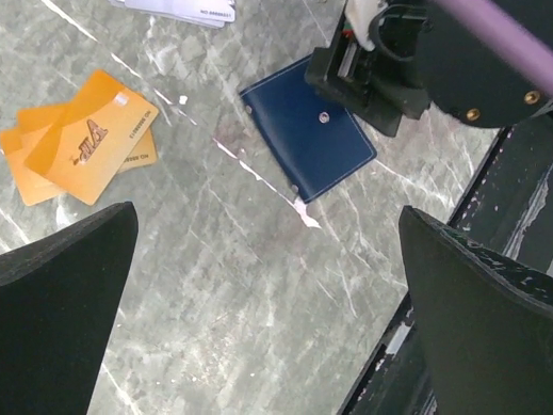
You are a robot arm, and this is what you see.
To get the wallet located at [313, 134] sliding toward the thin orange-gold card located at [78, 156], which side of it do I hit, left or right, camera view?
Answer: right
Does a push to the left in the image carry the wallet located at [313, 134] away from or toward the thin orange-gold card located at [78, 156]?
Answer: toward
